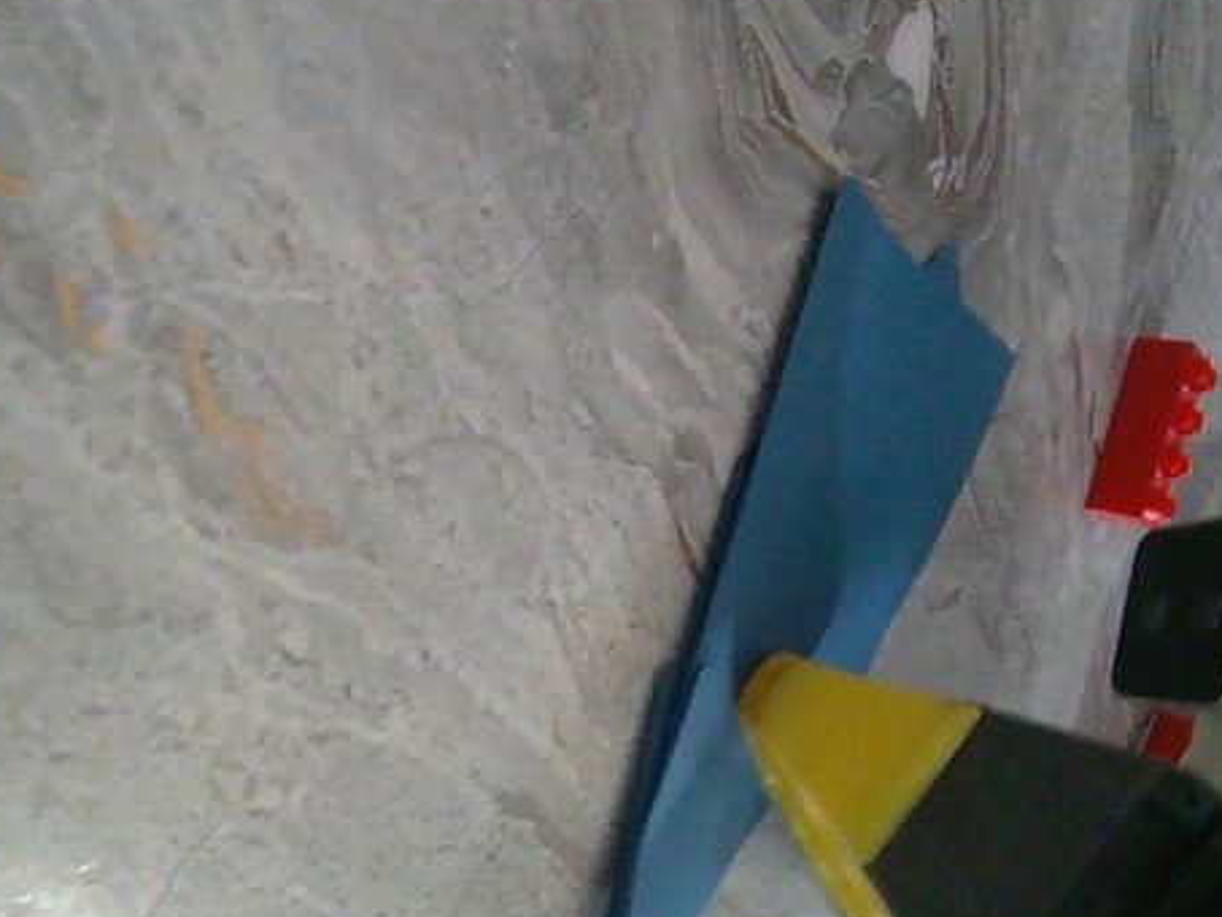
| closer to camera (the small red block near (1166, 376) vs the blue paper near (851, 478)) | the blue paper |
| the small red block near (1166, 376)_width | 2.4 centimetres |
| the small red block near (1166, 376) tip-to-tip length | 6.4 centimetres |
